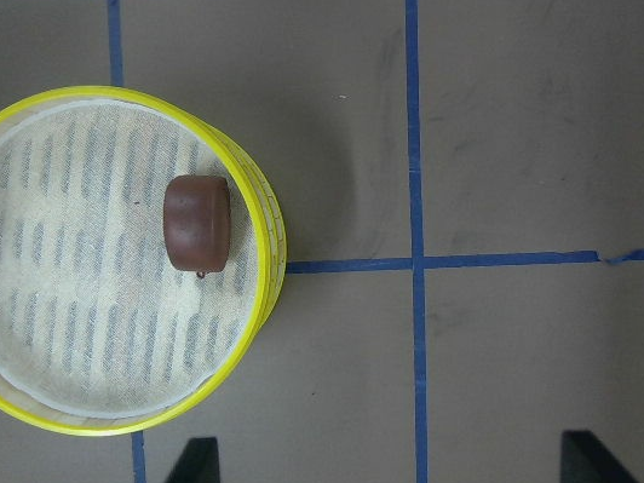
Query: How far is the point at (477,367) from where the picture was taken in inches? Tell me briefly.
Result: 18.7 in, roughly.
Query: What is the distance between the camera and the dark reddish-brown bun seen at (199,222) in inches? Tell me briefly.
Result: Maybe 13.8 in.
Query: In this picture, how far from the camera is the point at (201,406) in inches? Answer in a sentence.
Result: It's 19.1 in away.
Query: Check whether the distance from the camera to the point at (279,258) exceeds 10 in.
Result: yes
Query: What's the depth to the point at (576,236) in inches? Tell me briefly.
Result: Around 18.2 in.
